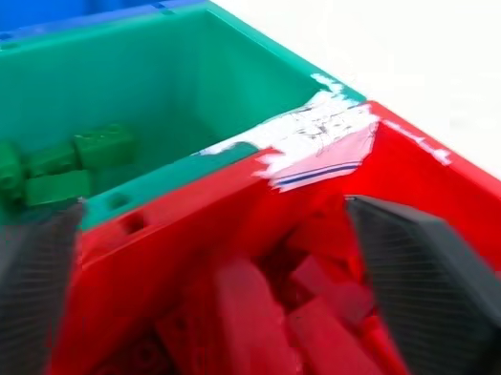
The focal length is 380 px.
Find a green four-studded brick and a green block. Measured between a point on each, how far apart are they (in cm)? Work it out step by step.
Green four-studded brick: at (58, 159), depth ~ 21.3 cm
Green block: at (107, 146), depth ~ 22.2 cm
Offset across the image ~ 2.7 cm
Depth offset = 22.2 - 21.3 = 0.9 cm
Straight-line distance = sqrt(offset across the image**2 + depth offset**2) = sqrt(2.7**2 + 0.9**2) = 2.8 cm
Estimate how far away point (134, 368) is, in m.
0.148
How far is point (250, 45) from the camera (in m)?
0.206
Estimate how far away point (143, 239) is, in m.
0.114
